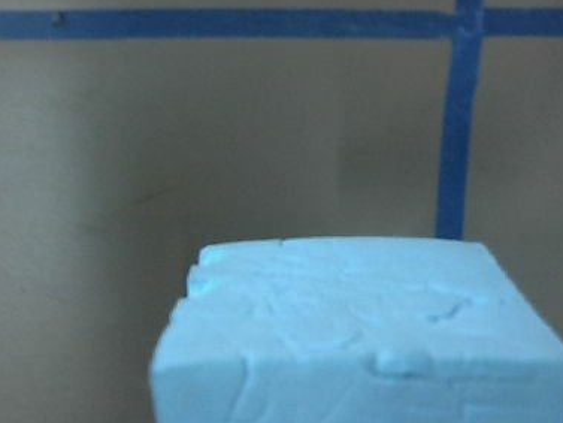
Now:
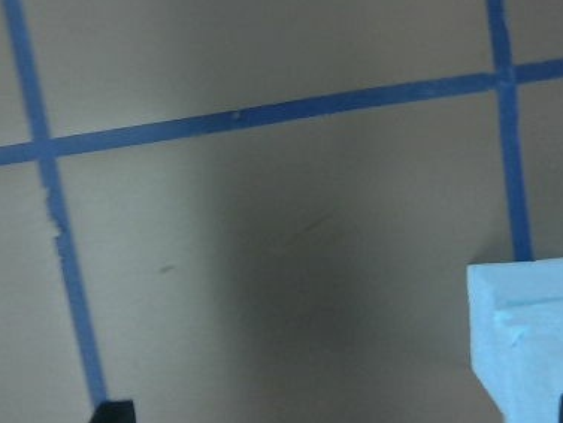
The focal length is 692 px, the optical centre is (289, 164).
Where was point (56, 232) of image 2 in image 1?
out of view
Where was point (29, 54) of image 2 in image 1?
out of view
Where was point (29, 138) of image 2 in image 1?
out of view
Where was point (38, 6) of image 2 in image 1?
out of view
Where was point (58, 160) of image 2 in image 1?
out of view
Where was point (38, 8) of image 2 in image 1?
out of view
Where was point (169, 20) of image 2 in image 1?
out of view
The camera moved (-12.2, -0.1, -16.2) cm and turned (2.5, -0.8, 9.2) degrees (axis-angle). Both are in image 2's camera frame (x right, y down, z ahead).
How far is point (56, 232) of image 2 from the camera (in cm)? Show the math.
Match in image 1: out of view, so can't triangulate
Depth ≈ 40.5 cm
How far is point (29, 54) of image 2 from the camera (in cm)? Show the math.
Match in image 1: out of view, so can't triangulate
Depth ≈ 39.1 cm
